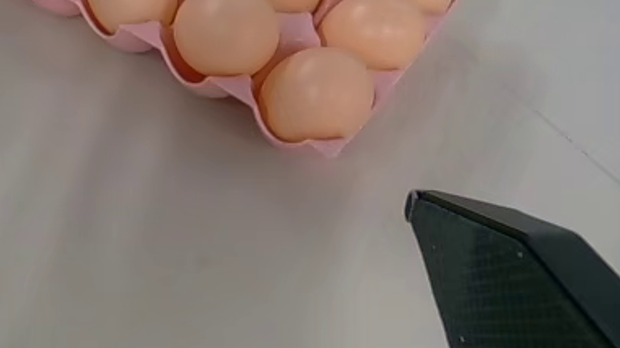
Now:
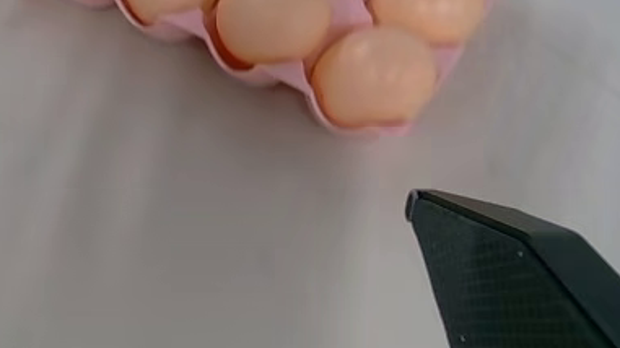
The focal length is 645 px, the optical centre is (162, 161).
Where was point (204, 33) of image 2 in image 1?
[160, 44]
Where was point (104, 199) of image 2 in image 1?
[56, 196]
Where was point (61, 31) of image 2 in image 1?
[29, 36]
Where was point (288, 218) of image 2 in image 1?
[229, 224]
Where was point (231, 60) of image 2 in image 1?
[186, 72]
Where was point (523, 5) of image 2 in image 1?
[470, 36]
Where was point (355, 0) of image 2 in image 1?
[305, 22]
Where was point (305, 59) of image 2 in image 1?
[253, 75]
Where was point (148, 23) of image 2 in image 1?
[111, 32]
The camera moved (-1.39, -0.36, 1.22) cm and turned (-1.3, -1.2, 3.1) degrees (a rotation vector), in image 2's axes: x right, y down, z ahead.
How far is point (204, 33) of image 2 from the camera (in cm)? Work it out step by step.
Same point in image 1: (160, 44)
Lens distortion: small
With the camera's turn undone = (160, 44) rotated by (1.3, 1.2, -3.1) degrees = (167, 29)
Parallax in x = 167 − 204 = -37 px
Pixels from centre = 167 − 162 = 5 px
Depth = (focal length × move right − pixels from centre × move ahead) / parallax = (645 × (-1.39) − 5 × 1.22) / (-37) = (-896.55 − 6.1) / (-37) = -902.65 / (-37) = 24.4 cm
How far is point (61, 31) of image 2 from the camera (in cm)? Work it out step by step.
Same point in image 1: (29, 36)
Lens distortion: small
With the camera's turn undone = (29, 36) rotated by (1.3, 1.2, -3.1) degrees = (35, 28)
Parallax in x = 35 − 61 = -26 px
Pixels from centre = 35 − 162 = -127 px
Depth = (focal length × move right − pixels from centre × move ahead) / parallax = (645 × (-1.39) − (-127) × 1.22) / (-26) = (-896.55 − (-154.94)) / (-26) = -741.61 / (-26) = 28.5 cm
